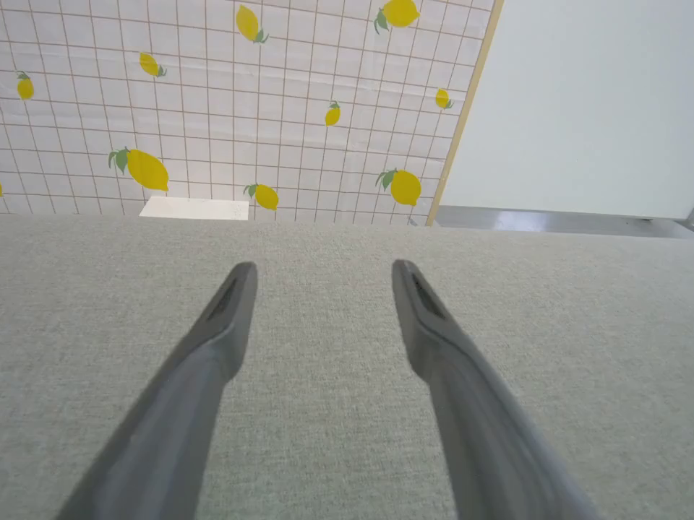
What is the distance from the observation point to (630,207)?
132.0 centimetres

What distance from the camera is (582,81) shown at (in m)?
1.006

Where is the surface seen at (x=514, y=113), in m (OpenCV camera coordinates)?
(0.461, -0.410, 1.015)

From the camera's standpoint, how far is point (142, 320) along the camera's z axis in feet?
0.614

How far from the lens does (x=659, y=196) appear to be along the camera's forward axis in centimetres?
132.0

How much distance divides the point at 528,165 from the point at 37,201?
130.7 cm

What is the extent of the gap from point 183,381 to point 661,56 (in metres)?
1.442

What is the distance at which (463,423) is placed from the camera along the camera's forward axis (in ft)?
0.256

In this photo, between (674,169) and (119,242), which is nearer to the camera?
(119,242)

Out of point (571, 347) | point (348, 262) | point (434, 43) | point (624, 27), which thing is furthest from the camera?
point (624, 27)

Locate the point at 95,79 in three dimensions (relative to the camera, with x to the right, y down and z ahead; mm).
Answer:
(-467, -336, 593)

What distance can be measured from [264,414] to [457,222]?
1.121 metres

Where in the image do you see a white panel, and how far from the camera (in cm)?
(609, 101), 106.0 cm

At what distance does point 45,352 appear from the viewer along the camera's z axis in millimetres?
159

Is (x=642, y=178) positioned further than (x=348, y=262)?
Yes

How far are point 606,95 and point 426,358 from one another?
1.289m

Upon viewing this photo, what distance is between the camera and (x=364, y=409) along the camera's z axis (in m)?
0.166

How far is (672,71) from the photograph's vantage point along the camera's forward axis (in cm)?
105.1
